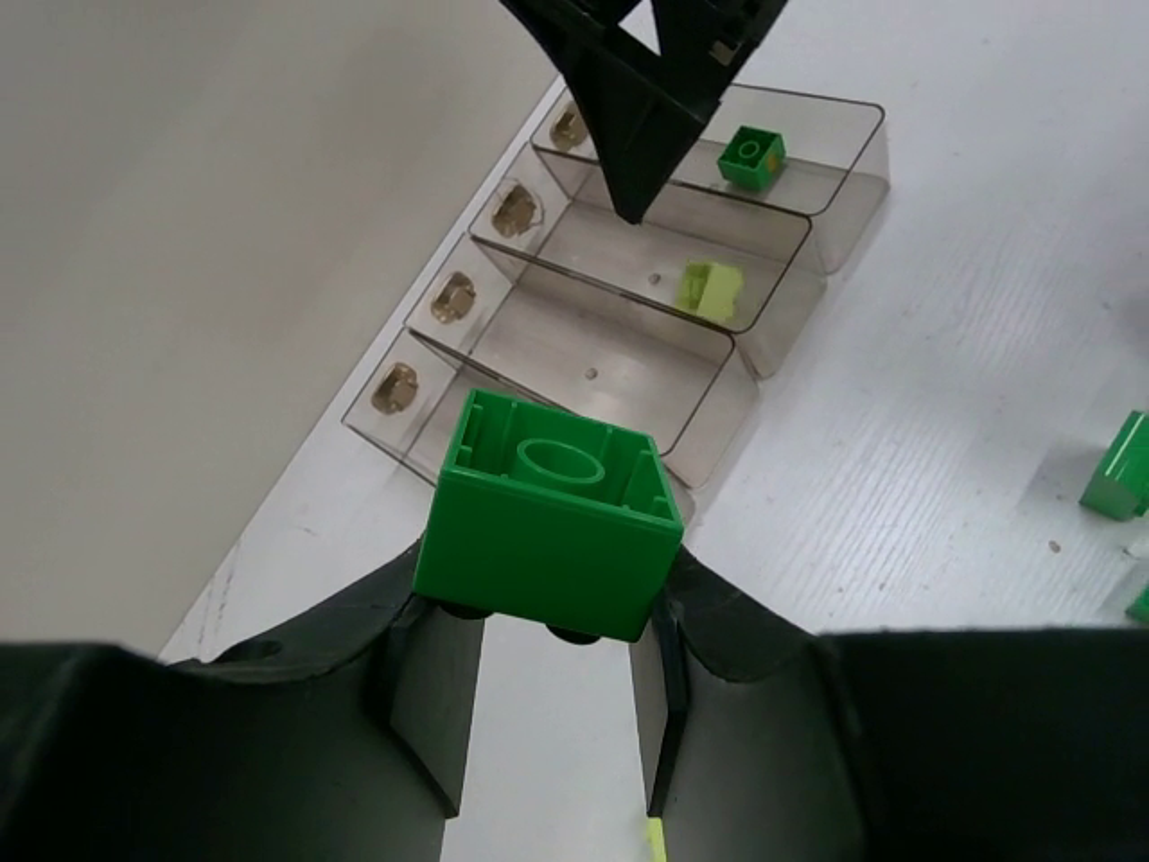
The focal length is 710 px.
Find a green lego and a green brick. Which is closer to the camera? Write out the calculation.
Green lego: at (557, 521), depth ~ 8.8 cm
Green brick: at (1115, 494), depth ~ 30.2 cm
Compare the depths: 8.8 < 30.2
Closer: green lego
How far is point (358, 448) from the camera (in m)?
0.552
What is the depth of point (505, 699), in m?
0.420
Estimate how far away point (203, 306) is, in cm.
47.2
